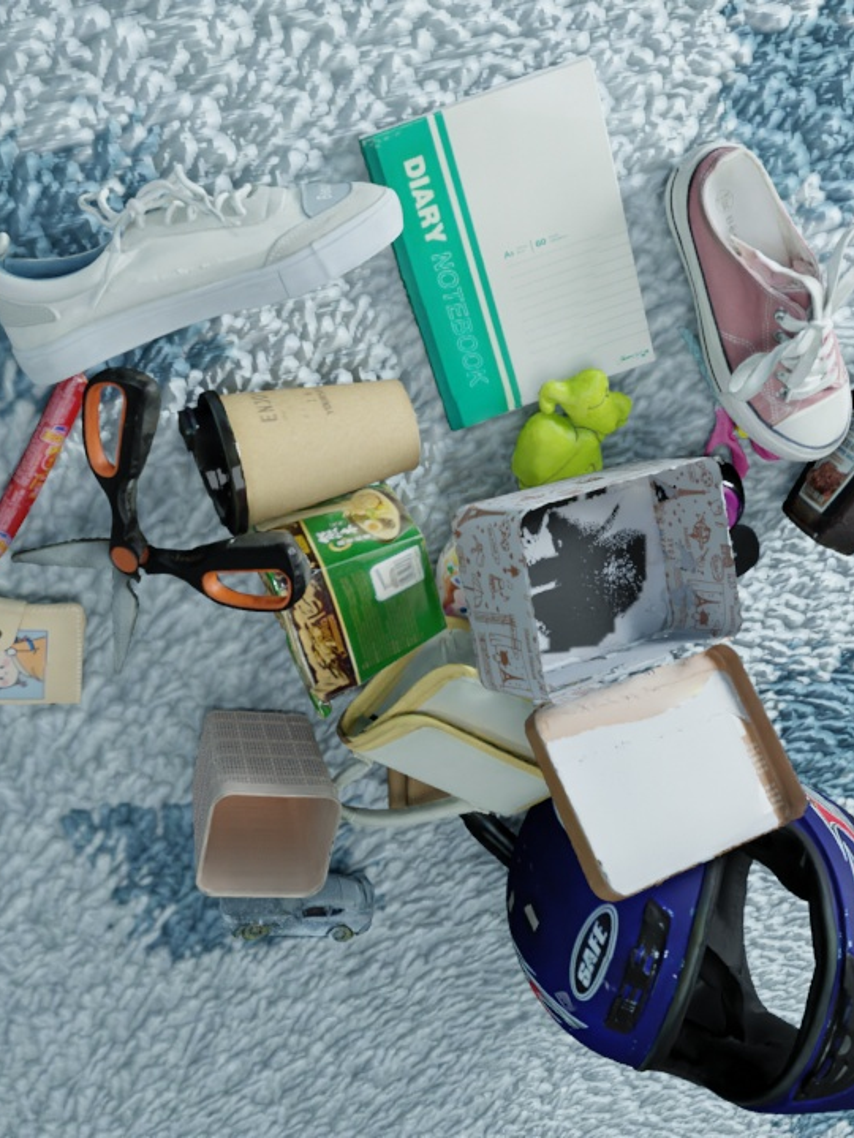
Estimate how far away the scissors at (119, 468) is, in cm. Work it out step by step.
Edge pixels: (91, 378), (290, 609)
Real span parallel to the image plane ~ 18.7 cm
Span in the image = sqrt((290 - 91)**2 + (609 - 378)**2) = 305 px
Focal length ~ 1450 px
Depth = focal length * real span / span in the image = 1450 * 18.7 / 305 = 88.9 cm
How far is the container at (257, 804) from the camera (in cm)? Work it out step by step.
Edge pixels: (265, 710), (265, 897)
Real span parallel to the image plane ~ 13.2 cm
Span in the image = 897 - 710 = 187 px
Depth = focal length * real span / span in the image = 1450 * 13.2 / 187 = 102.4 cm
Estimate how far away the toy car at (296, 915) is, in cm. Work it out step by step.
Edge pixels: (219, 905), (374, 905)
Real span parallel to the image plane ~ 12.0 cm
Span in the image = 374 - 219 = 155 px
Depth = focal length * real span / span in the image = 1450 * 12.0 / 155 = 112.3 cm
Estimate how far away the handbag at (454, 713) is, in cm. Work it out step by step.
Edge pixels: (399, 658), (520, 814)
Real span parallel to the image plane ~ 14.0 cm
Span in the image = sqrt((520 - 399)**2 + (814 - 658)**2) = 197 px
Depth = focal length * real span / span in the image = 1450 * 14.0 / 197 = 103.0 cm
